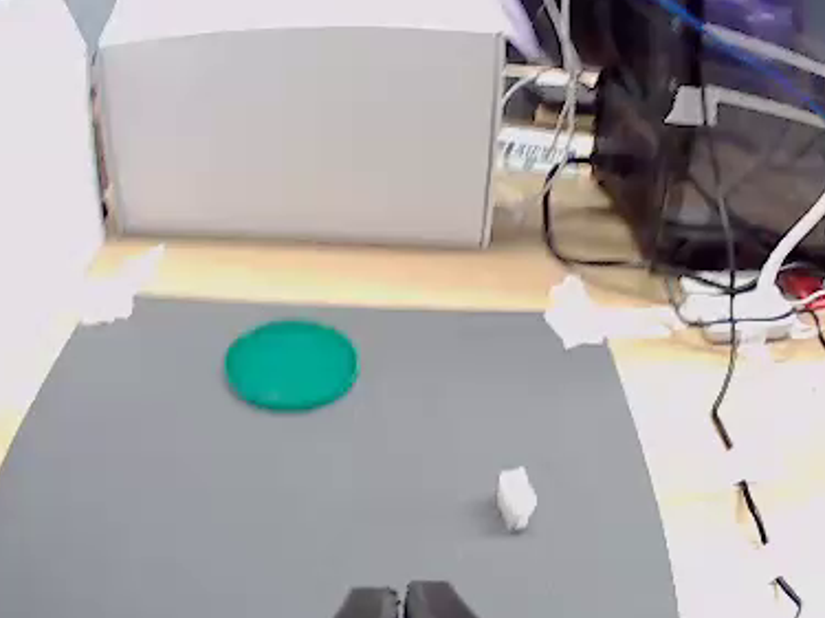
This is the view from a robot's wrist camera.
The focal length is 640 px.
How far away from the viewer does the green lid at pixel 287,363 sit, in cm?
39.0 cm
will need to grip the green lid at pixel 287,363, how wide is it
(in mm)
85 mm
